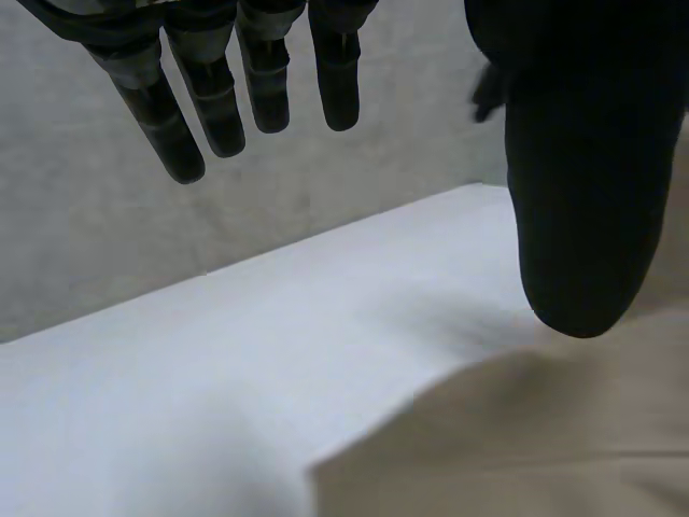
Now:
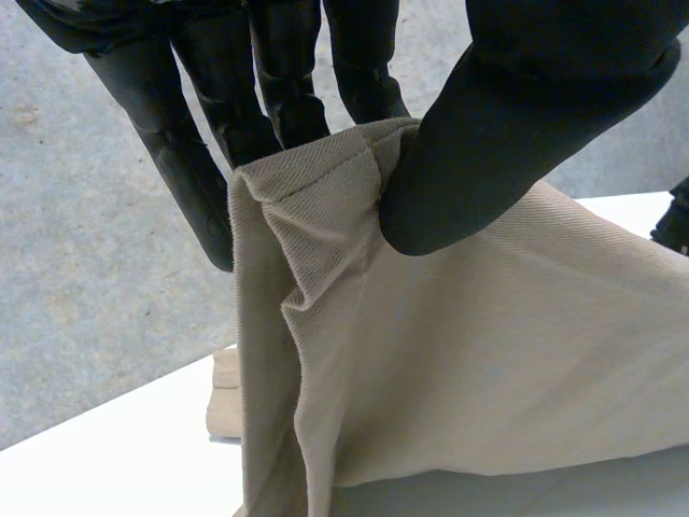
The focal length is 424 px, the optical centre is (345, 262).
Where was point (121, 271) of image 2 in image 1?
[13, 211]
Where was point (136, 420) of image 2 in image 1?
[23, 372]
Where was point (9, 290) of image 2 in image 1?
out of view
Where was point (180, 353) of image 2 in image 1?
[80, 301]
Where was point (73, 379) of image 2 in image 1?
out of view
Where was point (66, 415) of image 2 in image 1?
out of view
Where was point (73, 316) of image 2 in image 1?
out of view
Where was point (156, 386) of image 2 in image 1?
[51, 334]
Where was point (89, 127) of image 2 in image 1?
out of view
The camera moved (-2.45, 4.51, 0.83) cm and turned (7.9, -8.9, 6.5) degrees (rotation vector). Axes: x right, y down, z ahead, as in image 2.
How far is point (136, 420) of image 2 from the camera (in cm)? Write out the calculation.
In image 1: (23, 372)
Lens distortion: small
Corrected for the turn = (23, 372) rotated by (-7.9, 8.9, -6.5) degrees = (120, 454)
Shift in y = 454 − 420 = 34 px
Pixels from centre = 454 − 262 = 192 px
Depth = (focal length × move down − pixels from centre × move ahead) / shift = (424 × 4.51 − 192 × 0.83) / 34 = (1912.24 − 159.36) / 34 = 1752.88 / 34 = 51.6 cm
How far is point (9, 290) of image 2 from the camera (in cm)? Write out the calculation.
In image 1: out of view, so can't triangulate
Estimated depth ≈ 56.5 cm
